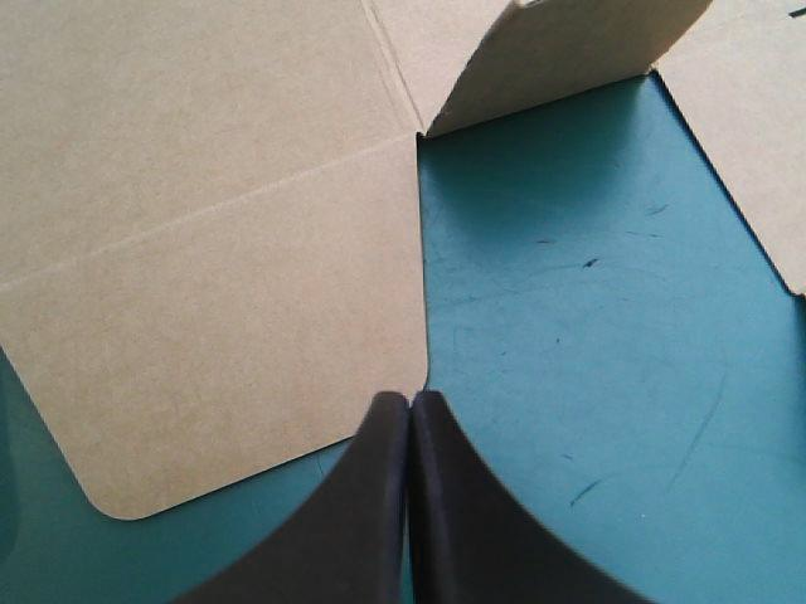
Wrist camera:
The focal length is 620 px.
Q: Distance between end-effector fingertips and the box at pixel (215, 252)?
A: 0.136m.
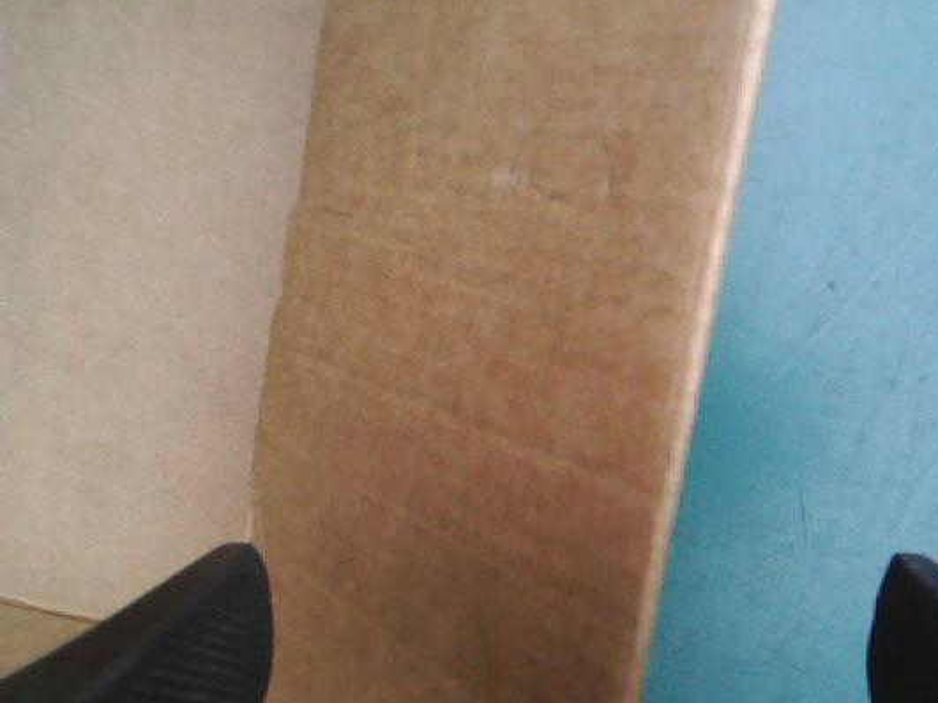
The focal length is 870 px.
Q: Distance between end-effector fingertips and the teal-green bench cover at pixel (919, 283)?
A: 0.132m.
